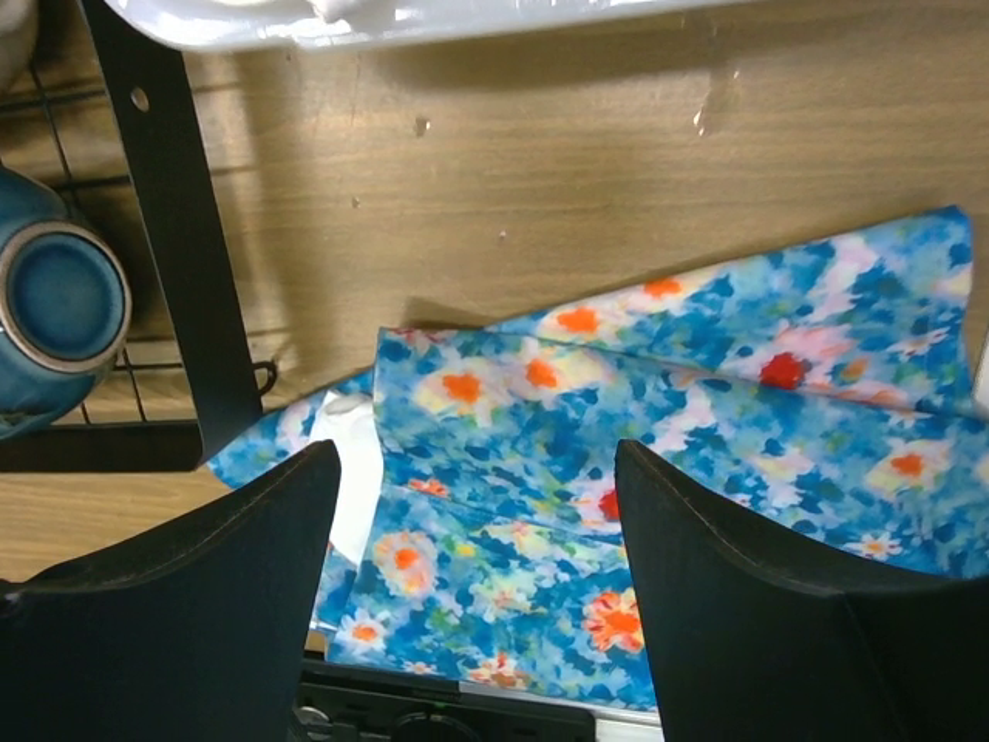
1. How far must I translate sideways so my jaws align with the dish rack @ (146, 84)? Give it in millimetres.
Probably 128 mm to the left.
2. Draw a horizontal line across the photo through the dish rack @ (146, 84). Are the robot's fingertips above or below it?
The robot's fingertips appear below the dish rack @ (146, 84) in the photo.
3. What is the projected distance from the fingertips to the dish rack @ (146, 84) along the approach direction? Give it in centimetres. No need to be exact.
About 15 cm.
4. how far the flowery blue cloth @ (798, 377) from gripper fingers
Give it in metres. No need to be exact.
The flowery blue cloth @ (798, 377) is 0.19 m away.
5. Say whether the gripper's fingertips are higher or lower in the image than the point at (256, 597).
The gripper's fingertips are higher in the image.
